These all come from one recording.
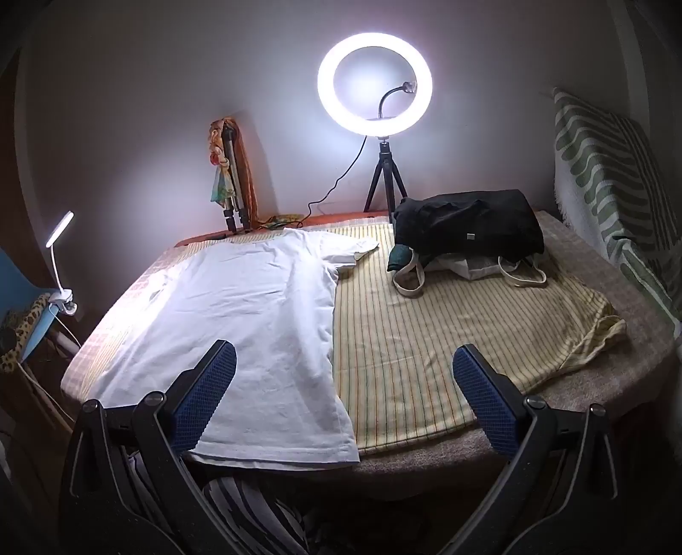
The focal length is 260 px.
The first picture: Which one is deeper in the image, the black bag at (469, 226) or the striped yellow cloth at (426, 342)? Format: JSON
{"answer": "black bag"}
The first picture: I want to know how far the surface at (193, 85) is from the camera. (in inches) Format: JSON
{"answer_in": 20.6}
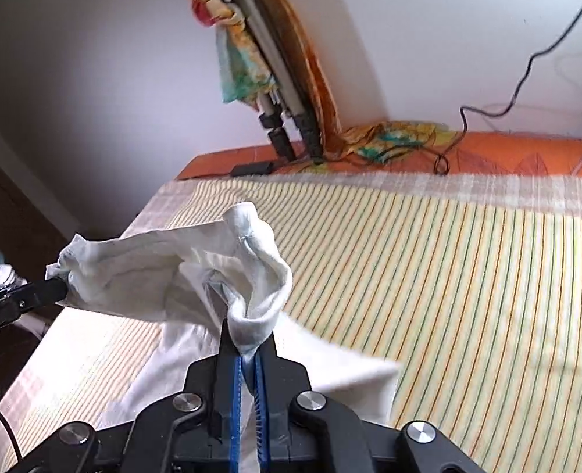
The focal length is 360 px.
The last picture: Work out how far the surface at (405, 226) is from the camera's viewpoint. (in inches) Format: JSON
{"answer_in": 12.5}
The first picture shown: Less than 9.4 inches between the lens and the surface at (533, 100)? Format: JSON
{"answer": false}
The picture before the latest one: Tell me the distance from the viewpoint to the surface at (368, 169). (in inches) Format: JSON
{"answer_in": 25.9}
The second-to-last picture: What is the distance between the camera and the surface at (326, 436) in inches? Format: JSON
{"answer_in": 8.3}
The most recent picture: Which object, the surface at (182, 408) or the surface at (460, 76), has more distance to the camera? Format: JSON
{"answer": "surface at (460, 76)"}
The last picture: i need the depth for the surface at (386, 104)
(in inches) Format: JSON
{"answer_in": 15.8}
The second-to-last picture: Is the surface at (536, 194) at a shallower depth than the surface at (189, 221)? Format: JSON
{"answer": true}
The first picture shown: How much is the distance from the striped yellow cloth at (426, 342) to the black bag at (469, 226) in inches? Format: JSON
{"answer_in": 8.5}
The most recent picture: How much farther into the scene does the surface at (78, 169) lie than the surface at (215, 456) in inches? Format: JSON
{"answer_in": 37.8}
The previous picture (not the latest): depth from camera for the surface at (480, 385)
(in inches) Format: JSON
{"answer_in": 3.1}
